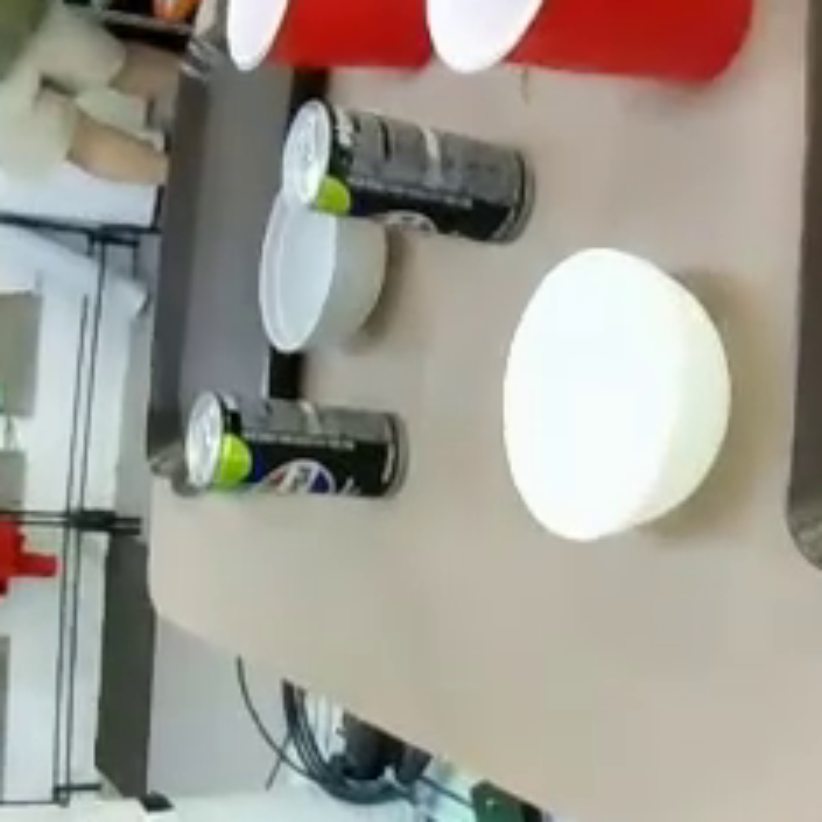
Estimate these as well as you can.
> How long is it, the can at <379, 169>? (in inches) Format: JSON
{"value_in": 4.9}
